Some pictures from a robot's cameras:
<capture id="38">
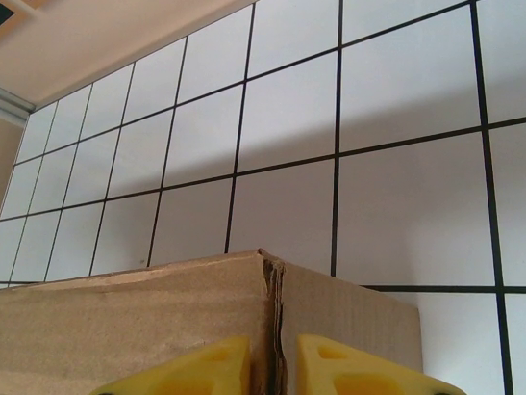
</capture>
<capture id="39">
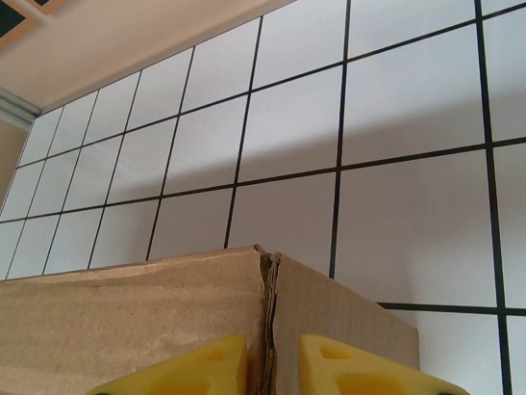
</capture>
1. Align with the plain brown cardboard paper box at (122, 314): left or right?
From what I can see, left.
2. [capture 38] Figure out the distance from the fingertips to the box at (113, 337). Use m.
0.067 m.
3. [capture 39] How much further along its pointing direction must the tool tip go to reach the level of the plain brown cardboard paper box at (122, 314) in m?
That'd be 0.033 m.
